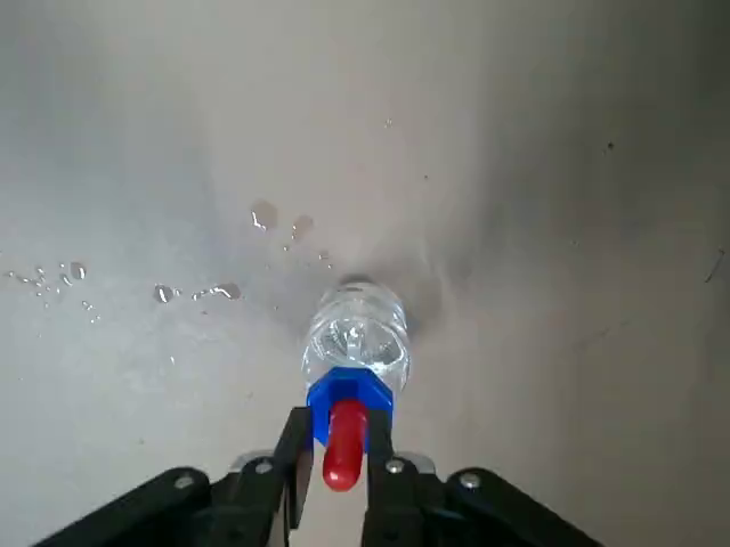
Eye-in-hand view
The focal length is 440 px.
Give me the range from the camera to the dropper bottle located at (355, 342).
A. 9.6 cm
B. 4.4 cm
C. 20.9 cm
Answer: C
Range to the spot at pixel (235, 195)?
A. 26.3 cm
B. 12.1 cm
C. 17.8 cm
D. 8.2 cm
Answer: A
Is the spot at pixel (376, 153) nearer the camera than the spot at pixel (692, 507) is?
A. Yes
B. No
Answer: A
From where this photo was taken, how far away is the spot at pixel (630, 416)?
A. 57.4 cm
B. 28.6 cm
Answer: B
